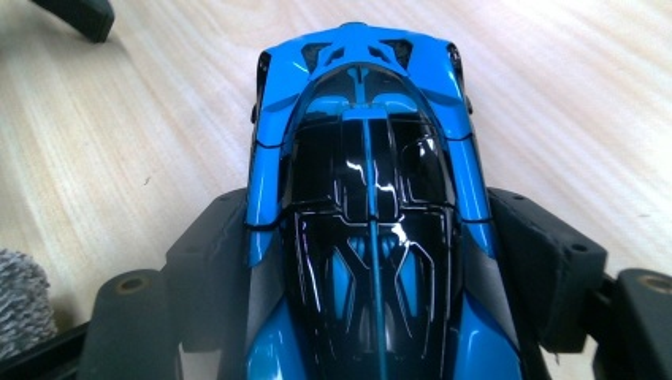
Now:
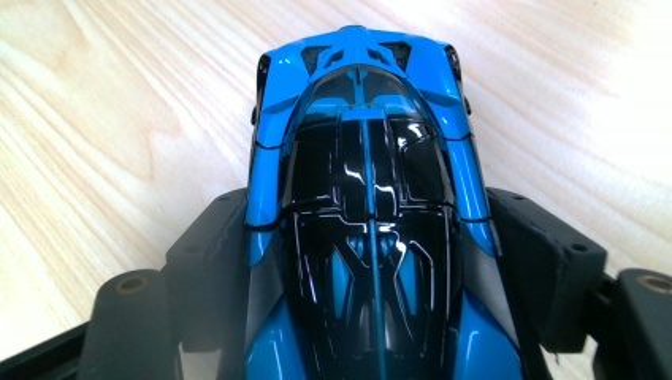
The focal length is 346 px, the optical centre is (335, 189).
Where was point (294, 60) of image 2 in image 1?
moved
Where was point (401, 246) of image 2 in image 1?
moved
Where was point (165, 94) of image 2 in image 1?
hidden
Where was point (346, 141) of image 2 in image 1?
moved
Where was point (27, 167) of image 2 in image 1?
hidden
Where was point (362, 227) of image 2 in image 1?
moved
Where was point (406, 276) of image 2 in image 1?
moved
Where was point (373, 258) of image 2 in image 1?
moved
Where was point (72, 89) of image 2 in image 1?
hidden
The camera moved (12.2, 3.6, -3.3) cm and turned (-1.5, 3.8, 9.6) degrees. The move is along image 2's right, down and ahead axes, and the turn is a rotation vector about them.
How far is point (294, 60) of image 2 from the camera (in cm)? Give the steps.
Match in image 1: it moved, so can't triangulate
Estimated depth ≈ 9.4 cm
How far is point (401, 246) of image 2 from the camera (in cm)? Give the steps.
Match in image 1: it moved, so can't triangulate
Estimated depth ≈ 7.0 cm
